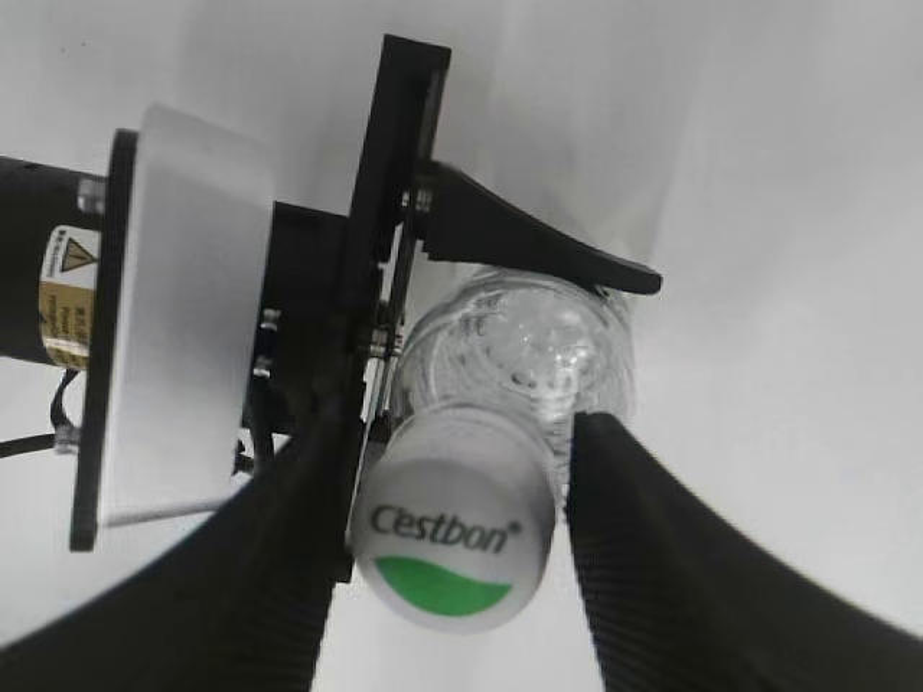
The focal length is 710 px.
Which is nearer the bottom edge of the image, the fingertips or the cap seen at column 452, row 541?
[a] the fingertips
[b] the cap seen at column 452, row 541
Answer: [b] the cap seen at column 452, row 541
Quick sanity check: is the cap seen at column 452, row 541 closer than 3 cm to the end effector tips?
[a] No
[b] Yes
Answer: [b] Yes
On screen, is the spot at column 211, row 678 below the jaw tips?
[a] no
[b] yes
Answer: [b] yes
